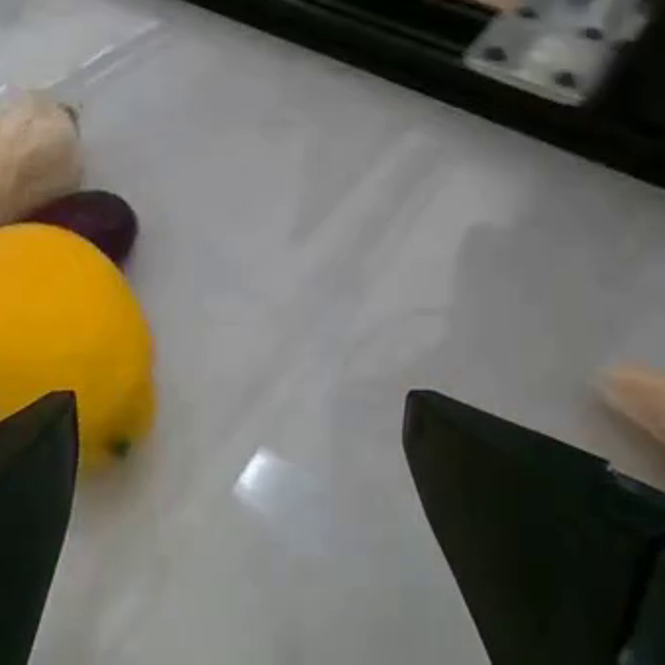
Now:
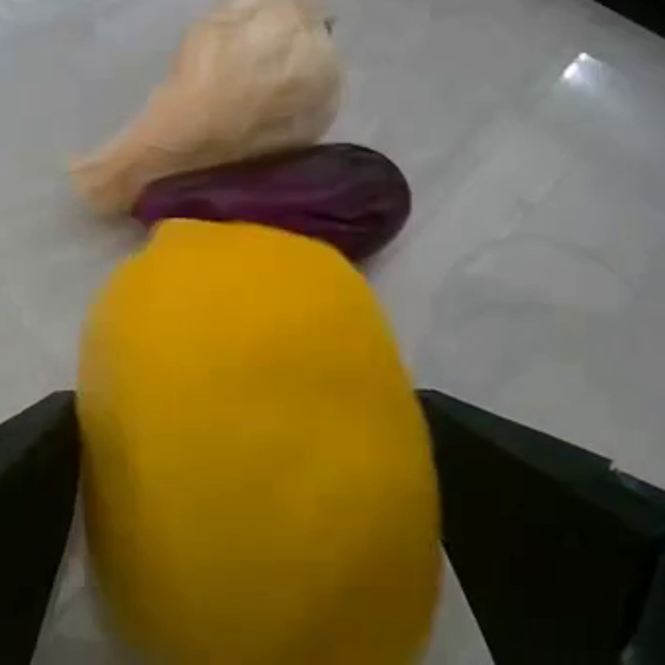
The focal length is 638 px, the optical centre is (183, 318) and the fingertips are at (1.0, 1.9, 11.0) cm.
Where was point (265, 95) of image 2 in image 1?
[19, 161]
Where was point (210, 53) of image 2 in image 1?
out of view
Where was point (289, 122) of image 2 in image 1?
[43, 178]
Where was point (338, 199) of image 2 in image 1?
[78, 224]
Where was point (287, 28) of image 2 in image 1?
[27, 117]
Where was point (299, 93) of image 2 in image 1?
[43, 158]
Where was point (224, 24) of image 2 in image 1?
out of view
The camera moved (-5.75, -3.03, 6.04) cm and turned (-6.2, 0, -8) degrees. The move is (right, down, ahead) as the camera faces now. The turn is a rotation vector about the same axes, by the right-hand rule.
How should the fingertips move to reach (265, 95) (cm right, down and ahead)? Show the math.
Match in image 1: (19, 161)
Lens distortion: small
With the camera's turn undone = (19, 161) rotated by (6.2, 0, 8) degrees = (42, 63)
Shift in x = 42 - 265 = -223 px
Pixels from centre = 42 - 183 = -141 px
Depth = (focal length * move right - pixels from centre * move ahead) / shift = (638 * (-5.75) - (-141) * 6.04) / (-223) = (-3668.5 - (-851.64)) / (-223) = -2816.86 / (-223) = 12.6 cm
Right of the camera = (x - centre x) * depth / focal length = (265 - 183) * 12.6 / 638 = 1.6 cm
Down from the camera = (y - centre y) * depth / focal length = (95 - 318) * 12.6 / 638 = -4.4 cm
From the fingertips = (right, down, depth) - fingertips = (1.6, -4.4, 12.6) - (1.0, 1.9, 11.0) = (0.6, -6.3, 1.6) cm
Would the fingertips close on that exact spot? no
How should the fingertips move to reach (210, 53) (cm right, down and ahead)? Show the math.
Match in image 1: out of view, so can't triangulate
Depth: about 12.9 cm
Right of the camera = (x - centre x) * depth / focal length = (210 - 183) * 12.9 / 638 = 0.5 cm
Down from the camera = (y - centre y) * depth / focal length = (53 - 318) * 12.9 / 638 = -5.4 cm
From the fingertips = (right, down, depth) - fingertips = (0.5, -5.4, 12.9) - (1.0, 1.9, 11.0) = (-0.5, -7.3, 1.9) cm
Would the fingertips close on that exact spot? no
